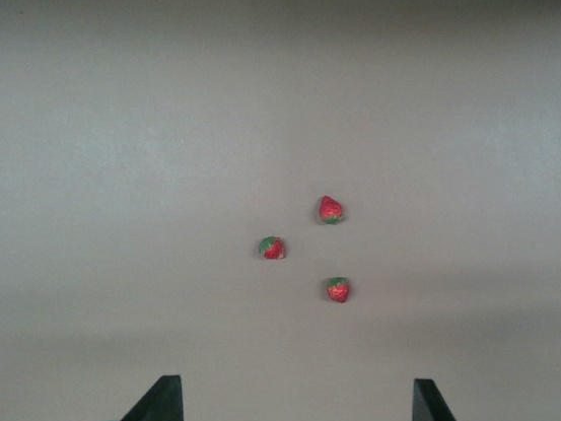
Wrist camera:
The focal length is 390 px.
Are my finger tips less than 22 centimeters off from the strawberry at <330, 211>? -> Nope.
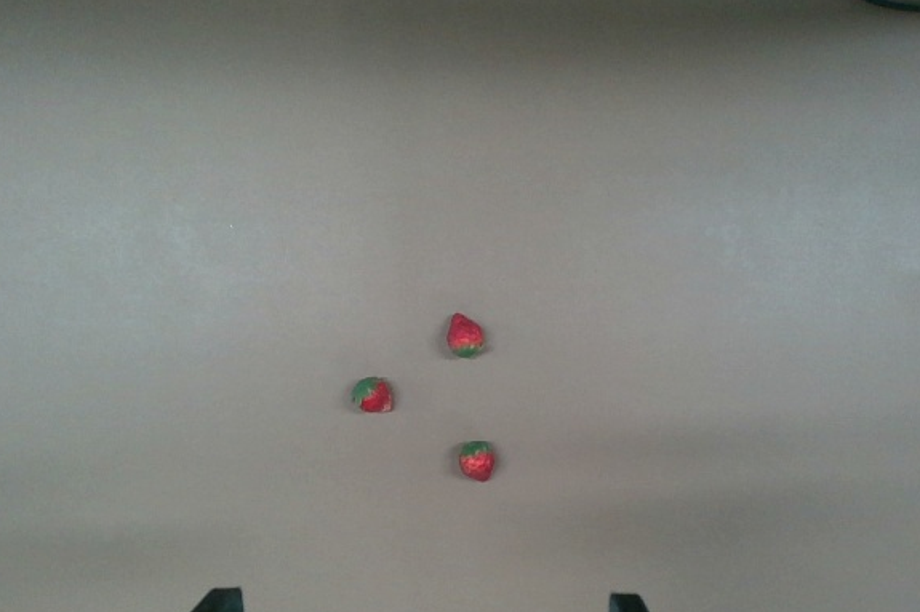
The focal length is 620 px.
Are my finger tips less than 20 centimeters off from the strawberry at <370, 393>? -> Nope.
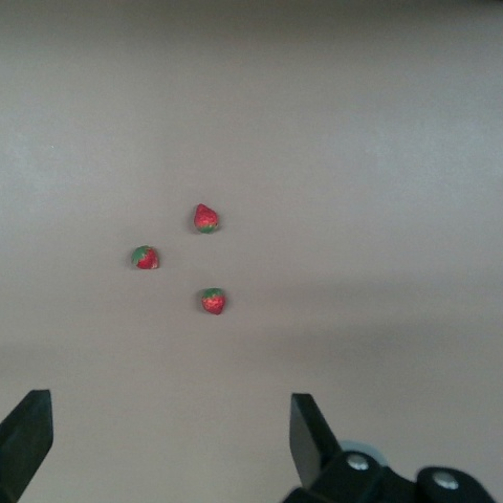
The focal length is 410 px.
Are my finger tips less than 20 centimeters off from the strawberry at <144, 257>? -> Nope.
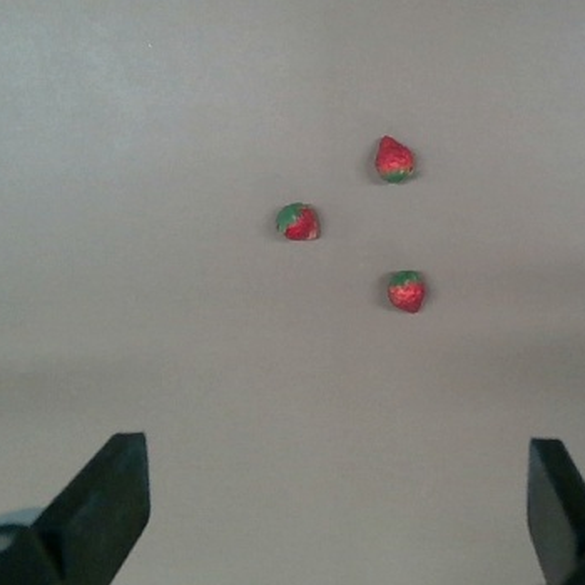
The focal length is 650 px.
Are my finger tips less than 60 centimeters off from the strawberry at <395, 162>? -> Yep.
